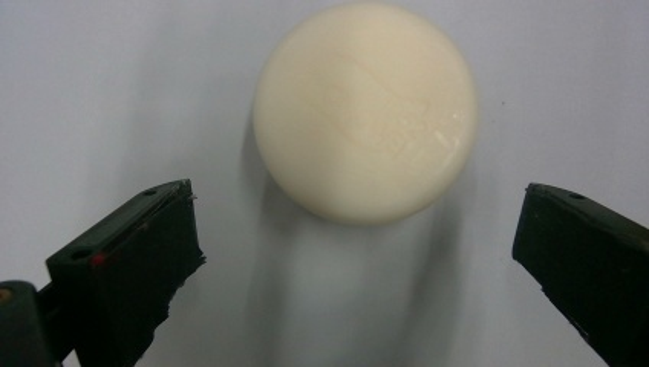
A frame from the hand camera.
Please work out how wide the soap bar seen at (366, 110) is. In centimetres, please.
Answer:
About 6.3 centimetres
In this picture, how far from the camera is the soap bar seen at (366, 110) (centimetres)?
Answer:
About 9.2 centimetres
